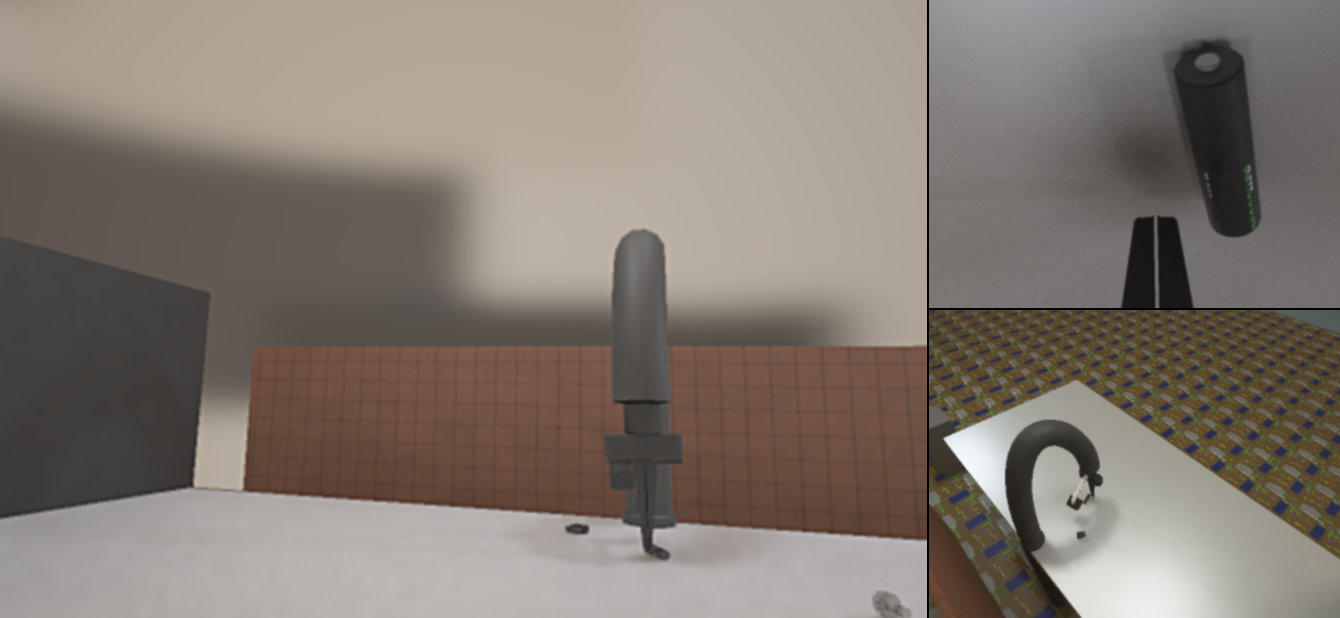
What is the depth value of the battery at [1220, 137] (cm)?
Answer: Approx. 9.6 centimeters
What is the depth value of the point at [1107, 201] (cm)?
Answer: Approx. 13.2 centimeters
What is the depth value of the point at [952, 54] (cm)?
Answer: Approx. 9.9 centimeters
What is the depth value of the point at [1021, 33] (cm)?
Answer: Approx. 9.5 centimeters
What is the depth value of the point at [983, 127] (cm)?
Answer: Approx. 11.3 centimeters
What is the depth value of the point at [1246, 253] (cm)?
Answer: Approx. 15.1 centimeters
